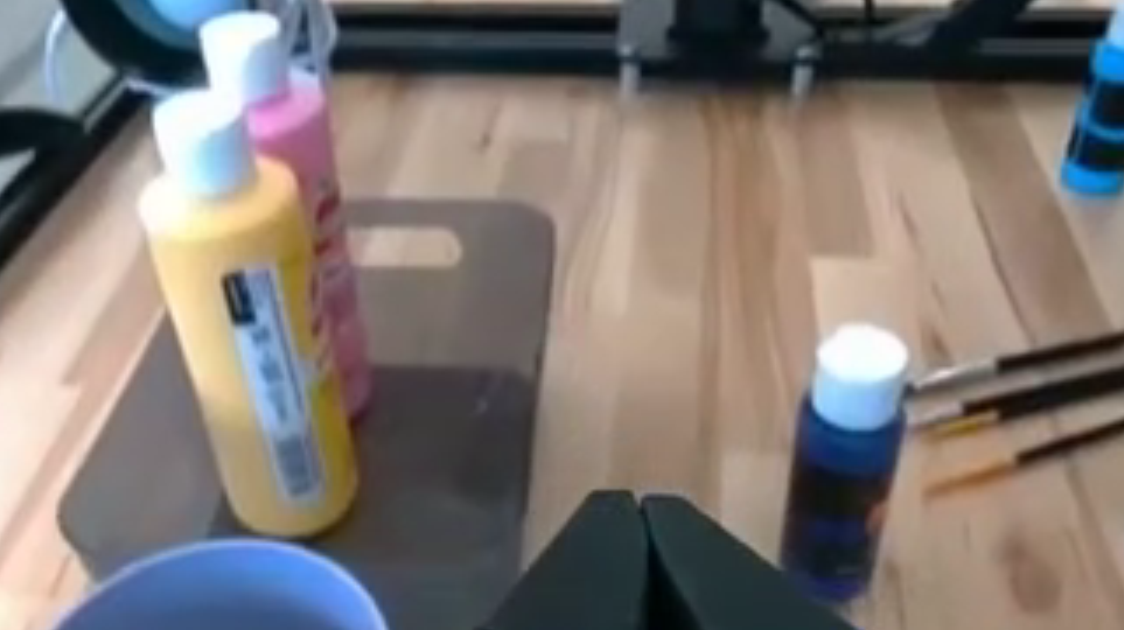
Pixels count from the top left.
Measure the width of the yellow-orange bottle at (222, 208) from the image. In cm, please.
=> about 4.3 cm
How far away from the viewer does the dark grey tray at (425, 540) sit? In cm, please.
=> about 42.7 cm
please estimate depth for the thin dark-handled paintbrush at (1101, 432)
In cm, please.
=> about 45.5 cm
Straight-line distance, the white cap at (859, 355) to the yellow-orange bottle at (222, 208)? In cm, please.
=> about 19.9 cm
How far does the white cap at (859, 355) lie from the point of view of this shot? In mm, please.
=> about 346 mm
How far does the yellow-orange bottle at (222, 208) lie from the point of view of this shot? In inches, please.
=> about 13.6 in
